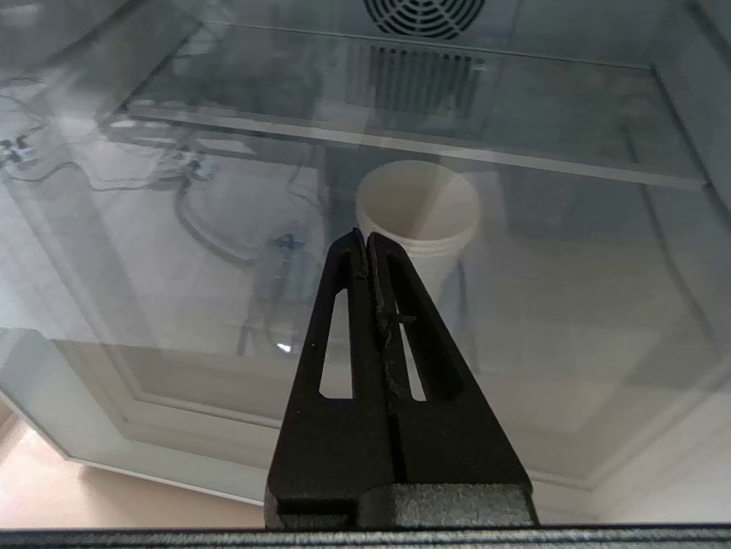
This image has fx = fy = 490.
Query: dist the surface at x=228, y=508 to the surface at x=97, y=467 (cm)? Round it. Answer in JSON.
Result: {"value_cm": 10}
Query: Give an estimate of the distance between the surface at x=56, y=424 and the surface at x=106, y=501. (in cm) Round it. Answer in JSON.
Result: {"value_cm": 6}
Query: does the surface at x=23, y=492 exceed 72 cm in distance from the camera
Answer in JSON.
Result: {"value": false}
